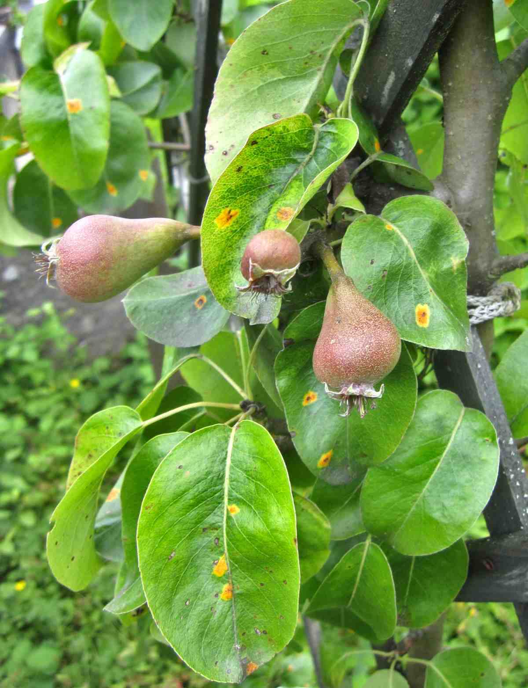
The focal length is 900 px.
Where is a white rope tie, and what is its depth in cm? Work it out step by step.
Location: (494, 303)
Edge pixels: (469, 314), (520, 292)
Span in the image = sqrt((520 - 469)**2 + (314 - 292)**2) = 56 px
Physical span ~ 1.9 cm
Depth = focal length * physical span / span in the image = 900 * 1.9 / 56 = 30.5 cm
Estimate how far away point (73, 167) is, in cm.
40.3
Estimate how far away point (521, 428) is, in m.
0.305
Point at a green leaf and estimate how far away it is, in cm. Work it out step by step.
Location: (220, 550)
Edge pixels: (218, 427), (224, 680)
Span in the image = sqrt((224 - 218)**2 + (680 - 427)**2) = 253 px
Physical span ~ 7.3 cm
Depth = focal length * physical span / span in the image = 900 * 7.3 / 253 = 26.0 cm
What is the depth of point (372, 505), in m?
0.288
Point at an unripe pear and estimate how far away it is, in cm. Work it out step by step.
Location: (111, 253)
Edge pixels: (42, 271), (197, 227)
Span in the image = sqrt((197 - 42)**2 + (271 - 227)**2) = 161 px
Physical span ~ 4.8 cm
Depth = focal length * physical span / span in the image = 900 * 4.8 / 161 = 26.8 cm
